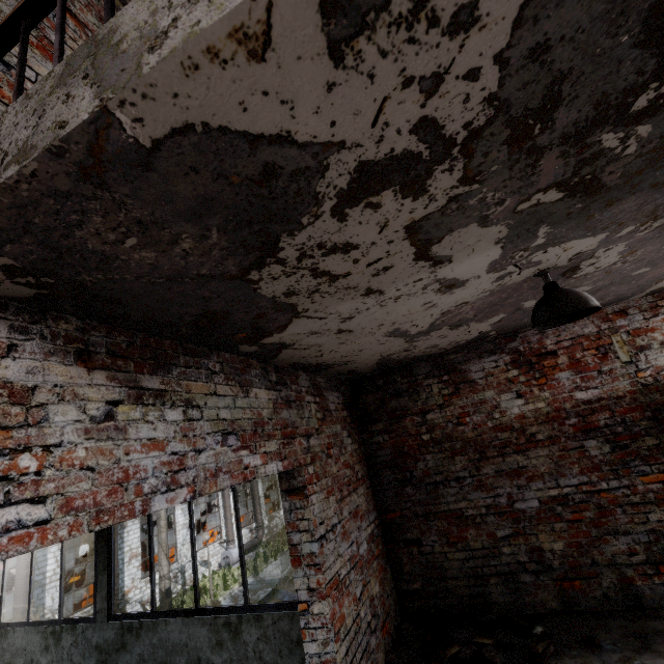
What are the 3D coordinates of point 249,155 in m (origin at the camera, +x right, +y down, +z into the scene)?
(-0.25, -0.54, 1.01)

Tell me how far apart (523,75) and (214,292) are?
1500 millimetres

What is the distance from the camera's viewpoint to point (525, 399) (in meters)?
4.37

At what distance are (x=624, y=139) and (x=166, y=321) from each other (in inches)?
90.9

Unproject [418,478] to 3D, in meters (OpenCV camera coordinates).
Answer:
(1.21, 2.06, 4.65)

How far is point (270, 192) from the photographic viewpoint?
3.83 feet

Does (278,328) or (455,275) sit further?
(278,328)

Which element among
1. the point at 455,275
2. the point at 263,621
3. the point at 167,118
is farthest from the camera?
the point at 263,621

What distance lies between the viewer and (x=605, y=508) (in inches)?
151

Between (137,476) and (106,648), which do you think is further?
(106,648)

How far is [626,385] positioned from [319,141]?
4.83m

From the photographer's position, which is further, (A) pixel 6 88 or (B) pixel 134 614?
(B) pixel 134 614

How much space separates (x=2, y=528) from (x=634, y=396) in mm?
5523

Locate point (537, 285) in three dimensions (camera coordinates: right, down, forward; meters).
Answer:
(1.74, -0.39, 2.80)

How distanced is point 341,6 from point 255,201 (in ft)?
2.00

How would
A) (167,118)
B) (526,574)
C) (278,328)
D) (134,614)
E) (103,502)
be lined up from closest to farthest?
1. (167,118)
2. (103,502)
3. (278,328)
4. (526,574)
5. (134,614)

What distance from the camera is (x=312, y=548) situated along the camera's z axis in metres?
3.04

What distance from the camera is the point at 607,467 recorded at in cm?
391

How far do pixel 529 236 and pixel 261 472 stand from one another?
97.7 inches

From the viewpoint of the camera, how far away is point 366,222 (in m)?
1.45

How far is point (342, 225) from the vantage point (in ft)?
4.71

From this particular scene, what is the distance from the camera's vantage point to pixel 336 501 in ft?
12.0

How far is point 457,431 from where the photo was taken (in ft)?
15.1
